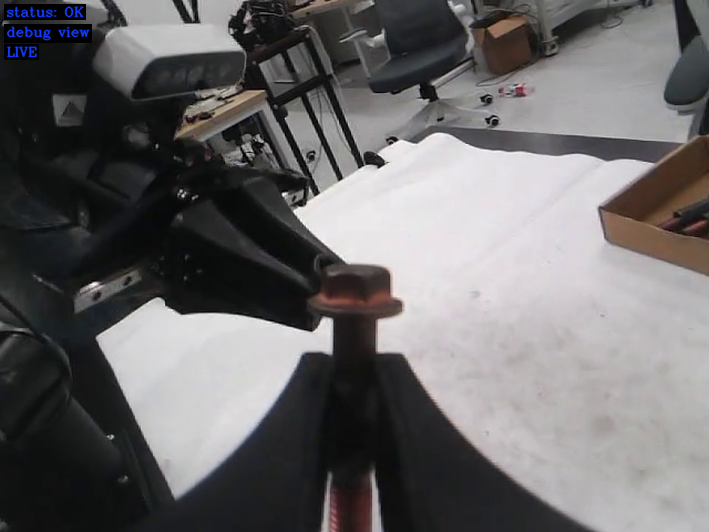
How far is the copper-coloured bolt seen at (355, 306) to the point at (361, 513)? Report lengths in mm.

about 46 millimeters

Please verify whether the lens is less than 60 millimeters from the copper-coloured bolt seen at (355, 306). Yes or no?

no

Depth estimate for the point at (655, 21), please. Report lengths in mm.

about 3287 millimeters

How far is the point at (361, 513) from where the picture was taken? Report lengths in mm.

about 117 millimeters

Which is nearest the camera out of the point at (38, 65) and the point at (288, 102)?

the point at (38, 65)

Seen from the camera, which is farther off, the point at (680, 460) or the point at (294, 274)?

the point at (680, 460)

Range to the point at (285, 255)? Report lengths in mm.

about 270 millimeters

